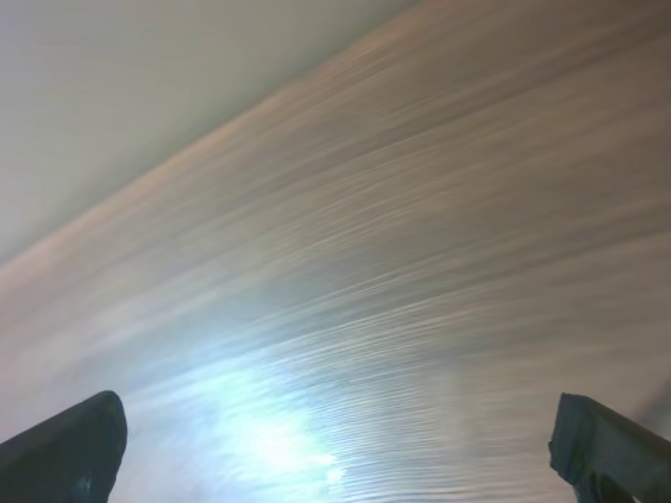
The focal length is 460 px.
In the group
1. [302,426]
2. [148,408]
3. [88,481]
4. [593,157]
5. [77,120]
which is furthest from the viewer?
[77,120]

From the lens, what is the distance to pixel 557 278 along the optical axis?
0.864 feet

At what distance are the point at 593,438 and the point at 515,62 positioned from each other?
296 mm

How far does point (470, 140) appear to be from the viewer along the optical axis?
315 millimetres

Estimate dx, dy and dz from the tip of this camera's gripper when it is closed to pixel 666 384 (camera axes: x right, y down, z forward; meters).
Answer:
(0.166, 0.033, 0.129)

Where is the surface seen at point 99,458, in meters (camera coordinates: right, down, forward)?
(-0.044, 0.039, 0.085)

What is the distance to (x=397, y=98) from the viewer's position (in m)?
0.356

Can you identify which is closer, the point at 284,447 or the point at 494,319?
the point at 494,319

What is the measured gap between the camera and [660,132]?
0.255 meters

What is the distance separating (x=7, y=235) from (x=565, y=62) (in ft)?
2.115

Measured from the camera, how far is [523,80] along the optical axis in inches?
12.06

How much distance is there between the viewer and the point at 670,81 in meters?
0.260

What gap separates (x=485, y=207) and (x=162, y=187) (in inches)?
13.22

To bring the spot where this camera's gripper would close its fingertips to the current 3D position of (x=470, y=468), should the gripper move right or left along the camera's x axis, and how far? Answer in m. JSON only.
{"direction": "right", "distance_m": 0.076}

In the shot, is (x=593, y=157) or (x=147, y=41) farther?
(x=147, y=41)

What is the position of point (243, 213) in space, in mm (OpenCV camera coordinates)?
(-82, -34, 409)

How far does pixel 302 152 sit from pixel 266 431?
0.741 feet

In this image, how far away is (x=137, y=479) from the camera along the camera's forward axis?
15.28 inches

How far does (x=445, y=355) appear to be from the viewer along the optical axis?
11.22 inches

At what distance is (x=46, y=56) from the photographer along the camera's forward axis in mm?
373

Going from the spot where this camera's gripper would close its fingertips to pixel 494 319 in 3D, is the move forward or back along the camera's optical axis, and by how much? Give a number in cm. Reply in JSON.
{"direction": "forward", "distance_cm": 18.0}

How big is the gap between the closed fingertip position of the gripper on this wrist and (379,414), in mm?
216

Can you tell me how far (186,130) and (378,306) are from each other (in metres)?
0.295

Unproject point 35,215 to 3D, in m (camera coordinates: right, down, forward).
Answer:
(-0.365, -0.043, 0.556)

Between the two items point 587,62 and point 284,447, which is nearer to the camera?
point 587,62

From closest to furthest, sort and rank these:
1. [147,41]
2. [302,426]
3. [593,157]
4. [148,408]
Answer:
[593,157] < [302,426] < [147,41] < [148,408]

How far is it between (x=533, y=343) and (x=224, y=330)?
0.242m
